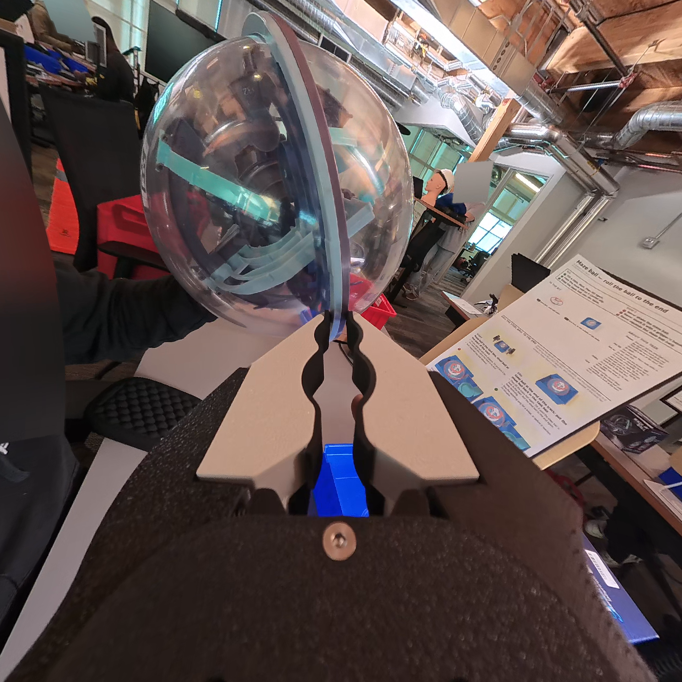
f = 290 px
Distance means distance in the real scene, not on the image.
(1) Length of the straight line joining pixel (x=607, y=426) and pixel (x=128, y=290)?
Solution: 199.7cm
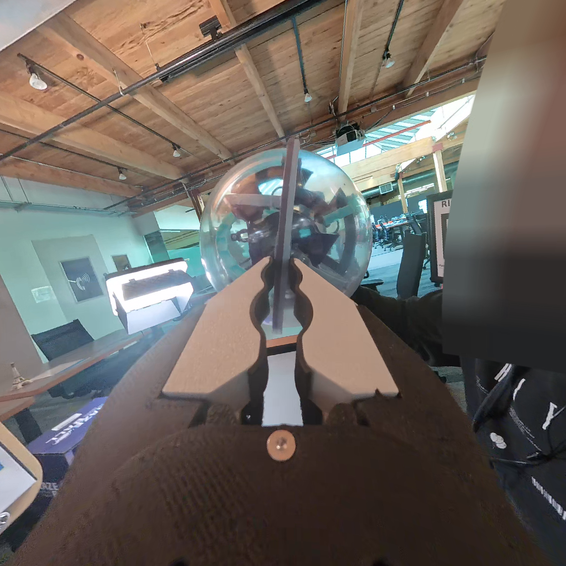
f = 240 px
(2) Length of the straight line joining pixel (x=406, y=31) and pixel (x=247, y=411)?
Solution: 492.3cm
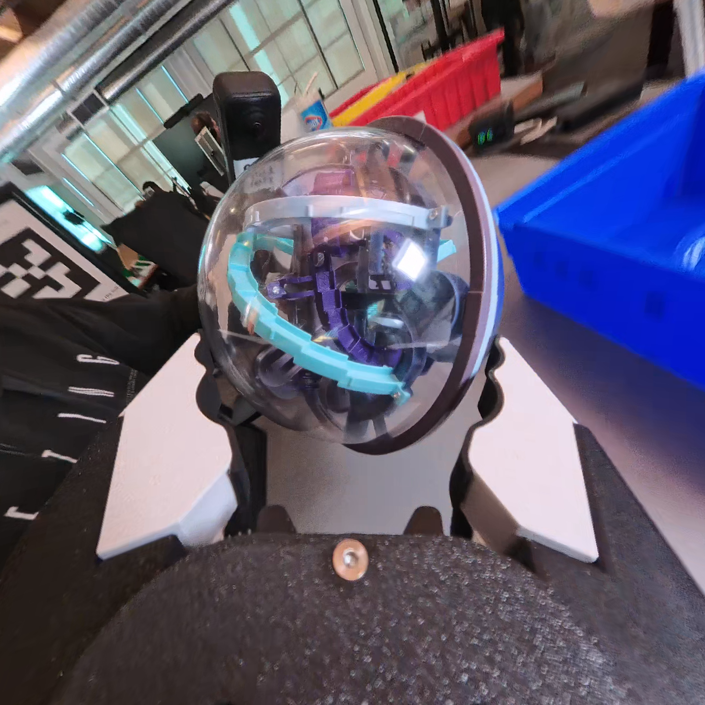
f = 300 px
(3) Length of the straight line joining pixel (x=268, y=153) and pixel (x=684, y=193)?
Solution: 42.3cm
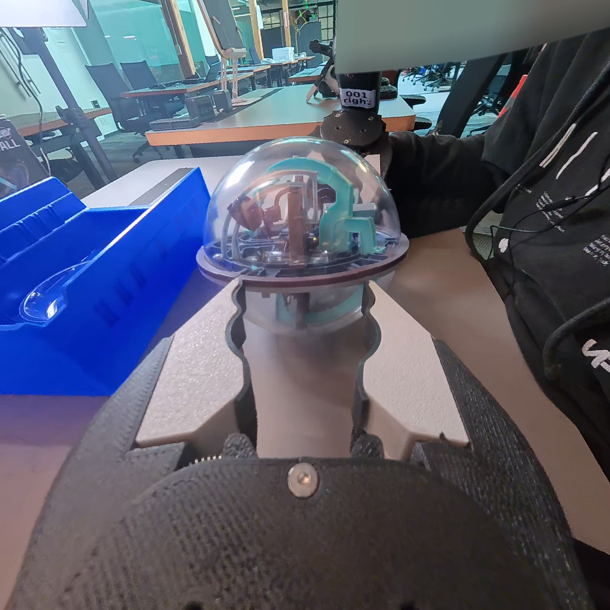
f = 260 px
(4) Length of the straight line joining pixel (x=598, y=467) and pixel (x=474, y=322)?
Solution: 12.3cm
